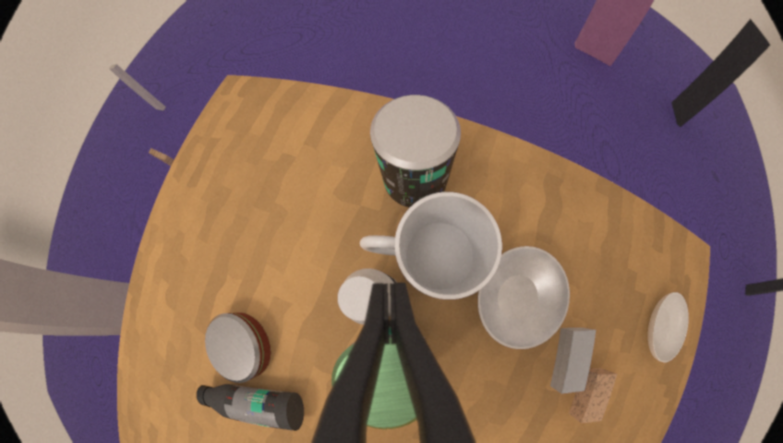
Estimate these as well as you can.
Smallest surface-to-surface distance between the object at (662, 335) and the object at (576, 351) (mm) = 114
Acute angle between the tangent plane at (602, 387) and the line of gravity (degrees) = 90
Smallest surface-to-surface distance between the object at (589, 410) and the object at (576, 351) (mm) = 11
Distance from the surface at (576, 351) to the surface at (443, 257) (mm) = 187
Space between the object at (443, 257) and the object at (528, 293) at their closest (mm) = 7
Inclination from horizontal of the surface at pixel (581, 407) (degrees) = 89
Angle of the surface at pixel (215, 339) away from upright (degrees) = 90
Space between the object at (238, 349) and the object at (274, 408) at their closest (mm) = 8
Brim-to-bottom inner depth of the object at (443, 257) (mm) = 79
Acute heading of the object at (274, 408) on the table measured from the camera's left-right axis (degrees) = 6
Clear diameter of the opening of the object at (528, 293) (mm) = 102
